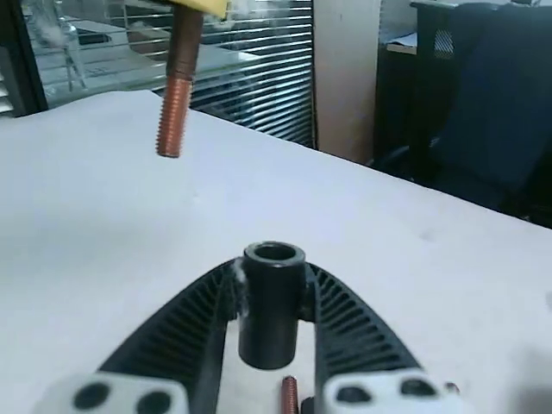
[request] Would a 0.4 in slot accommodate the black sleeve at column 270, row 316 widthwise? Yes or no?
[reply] no
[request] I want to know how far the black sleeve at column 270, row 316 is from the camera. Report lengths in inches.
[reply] 5 in
